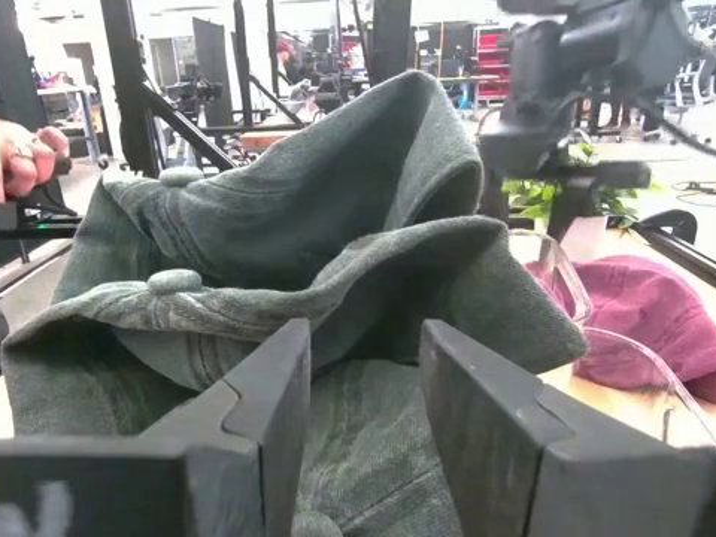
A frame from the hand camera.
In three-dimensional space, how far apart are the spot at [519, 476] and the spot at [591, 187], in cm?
41.6 cm

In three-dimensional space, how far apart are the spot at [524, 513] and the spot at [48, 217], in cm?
98.0 cm

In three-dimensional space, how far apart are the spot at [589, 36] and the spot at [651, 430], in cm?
29.1 cm

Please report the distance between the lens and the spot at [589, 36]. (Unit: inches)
14.9 in

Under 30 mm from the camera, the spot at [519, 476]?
No

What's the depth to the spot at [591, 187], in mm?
429 mm

